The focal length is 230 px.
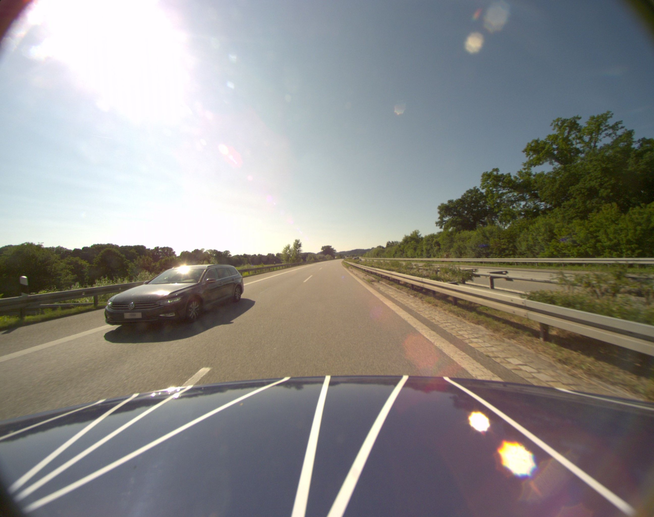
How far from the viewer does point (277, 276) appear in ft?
73.4

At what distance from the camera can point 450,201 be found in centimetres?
6408

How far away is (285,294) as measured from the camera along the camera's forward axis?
10815 millimetres

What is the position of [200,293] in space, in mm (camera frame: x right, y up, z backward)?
(-3457, -881, -6203)

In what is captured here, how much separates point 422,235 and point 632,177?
3043 centimetres

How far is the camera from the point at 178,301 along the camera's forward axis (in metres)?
5.51

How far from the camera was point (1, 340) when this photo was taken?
5180mm

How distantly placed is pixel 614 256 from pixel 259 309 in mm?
22462

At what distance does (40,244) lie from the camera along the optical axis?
54.0m

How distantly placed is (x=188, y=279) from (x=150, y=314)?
7.68 feet

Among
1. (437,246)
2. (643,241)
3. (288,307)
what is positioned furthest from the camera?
(437,246)

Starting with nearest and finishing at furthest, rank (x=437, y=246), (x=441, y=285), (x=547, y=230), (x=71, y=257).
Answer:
1. (x=441, y=285)
2. (x=547, y=230)
3. (x=437, y=246)
4. (x=71, y=257)

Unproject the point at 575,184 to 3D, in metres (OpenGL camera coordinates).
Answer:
(32.92, 10.24, -30.61)

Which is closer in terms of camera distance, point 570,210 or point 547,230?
point 547,230

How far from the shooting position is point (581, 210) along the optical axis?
2580cm

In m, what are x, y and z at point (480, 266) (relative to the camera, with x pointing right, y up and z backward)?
(15.91, -0.55, -24.05)

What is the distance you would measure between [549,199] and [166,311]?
43168 millimetres

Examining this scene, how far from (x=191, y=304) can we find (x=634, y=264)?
22.1 m

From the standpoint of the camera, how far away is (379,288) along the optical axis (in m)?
12.7

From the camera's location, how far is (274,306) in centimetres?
818

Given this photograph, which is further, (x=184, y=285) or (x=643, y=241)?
(x=643, y=241)

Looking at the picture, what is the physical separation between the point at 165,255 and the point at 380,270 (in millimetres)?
65315

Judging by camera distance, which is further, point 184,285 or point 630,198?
point 630,198
